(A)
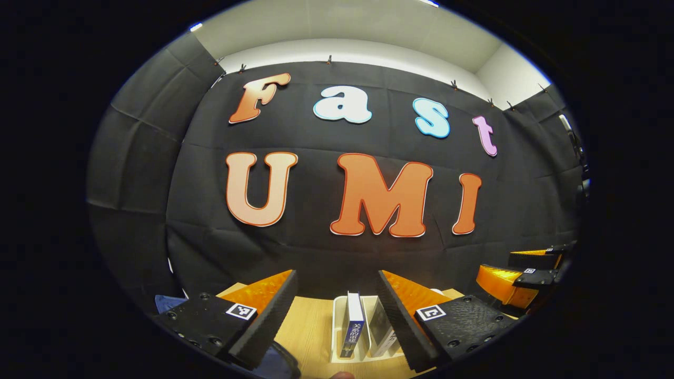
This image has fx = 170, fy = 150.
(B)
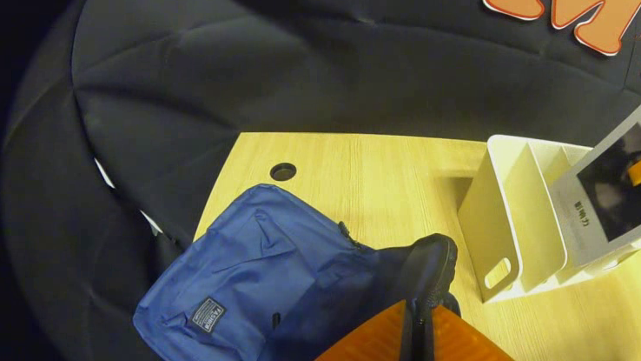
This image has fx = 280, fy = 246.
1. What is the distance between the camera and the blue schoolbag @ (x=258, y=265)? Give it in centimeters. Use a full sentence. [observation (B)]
The distance from the camera to the blue schoolbag @ (x=258, y=265) is 32.0 cm.
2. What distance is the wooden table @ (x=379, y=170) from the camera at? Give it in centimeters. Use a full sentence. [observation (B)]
Seen from the camera, the wooden table @ (x=379, y=170) lies at a depth of 57.7 cm.
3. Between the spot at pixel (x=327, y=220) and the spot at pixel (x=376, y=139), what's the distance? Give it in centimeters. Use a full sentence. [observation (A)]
The 3D distance between the spot at pixel (x=327, y=220) and the spot at pixel (x=376, y=139) comes to 39.6 cm.
